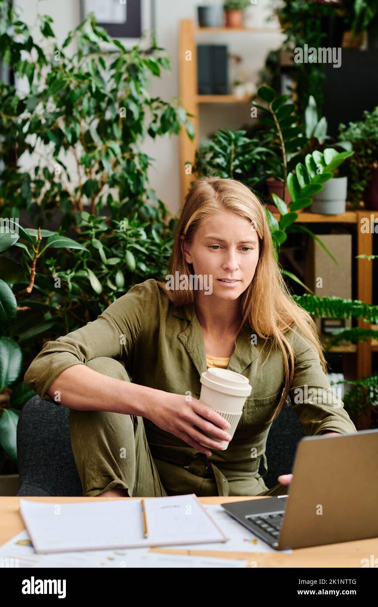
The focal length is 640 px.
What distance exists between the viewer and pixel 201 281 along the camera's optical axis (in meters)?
1.50

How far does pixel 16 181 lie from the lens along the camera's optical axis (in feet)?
8.30

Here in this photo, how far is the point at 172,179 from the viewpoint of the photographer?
4.61 meters

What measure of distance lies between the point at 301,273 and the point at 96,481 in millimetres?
1832

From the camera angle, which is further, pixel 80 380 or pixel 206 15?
pixel 206 15

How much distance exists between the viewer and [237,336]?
153 centimetres

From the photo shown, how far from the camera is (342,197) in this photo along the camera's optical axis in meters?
2.50

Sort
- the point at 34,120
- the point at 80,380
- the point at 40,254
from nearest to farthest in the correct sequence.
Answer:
the point at 80,380 < the point at 40,254 < the point at 34,120

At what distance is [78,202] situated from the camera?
264 centimetres

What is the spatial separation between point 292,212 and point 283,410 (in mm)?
666

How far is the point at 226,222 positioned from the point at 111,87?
130cm

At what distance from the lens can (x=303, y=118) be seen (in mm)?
2877

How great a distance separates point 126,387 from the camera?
4.13ft

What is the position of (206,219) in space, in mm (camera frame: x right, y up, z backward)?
(40, 196, -1492)

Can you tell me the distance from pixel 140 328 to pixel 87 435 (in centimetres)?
38

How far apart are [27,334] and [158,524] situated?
1.27m

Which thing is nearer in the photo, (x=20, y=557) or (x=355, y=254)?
(x=20, y=557)

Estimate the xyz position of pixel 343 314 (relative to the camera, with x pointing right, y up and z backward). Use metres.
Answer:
(0.50, -0.04, -2.07)

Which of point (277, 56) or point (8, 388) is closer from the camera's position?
point (8, 388)

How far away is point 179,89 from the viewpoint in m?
4.48

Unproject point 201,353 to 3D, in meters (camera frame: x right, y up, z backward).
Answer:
(0.03, -0.12, -1.51)

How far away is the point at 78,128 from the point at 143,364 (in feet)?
3.66

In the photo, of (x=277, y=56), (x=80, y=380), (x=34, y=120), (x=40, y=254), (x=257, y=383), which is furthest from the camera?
(x=277, y=56)
